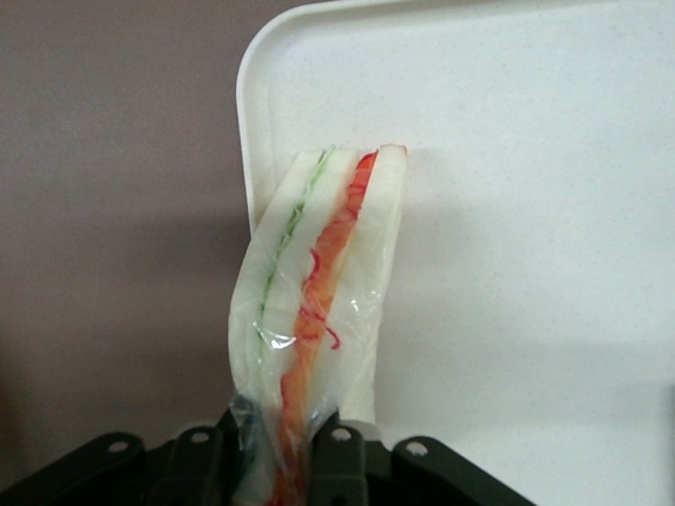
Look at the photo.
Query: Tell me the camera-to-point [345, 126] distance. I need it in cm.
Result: around 20.3 cm
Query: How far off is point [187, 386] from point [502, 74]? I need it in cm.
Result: around 21.7 cm
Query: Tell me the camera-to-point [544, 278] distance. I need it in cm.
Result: around 20.0 cm
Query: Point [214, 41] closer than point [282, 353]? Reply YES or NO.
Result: NO
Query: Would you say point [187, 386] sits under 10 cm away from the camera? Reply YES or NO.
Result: NO
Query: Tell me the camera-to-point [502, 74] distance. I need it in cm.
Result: around 18.7 cm
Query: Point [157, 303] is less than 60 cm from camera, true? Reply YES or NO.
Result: YES
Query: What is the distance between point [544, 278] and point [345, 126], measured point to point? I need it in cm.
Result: around 11.0 cm
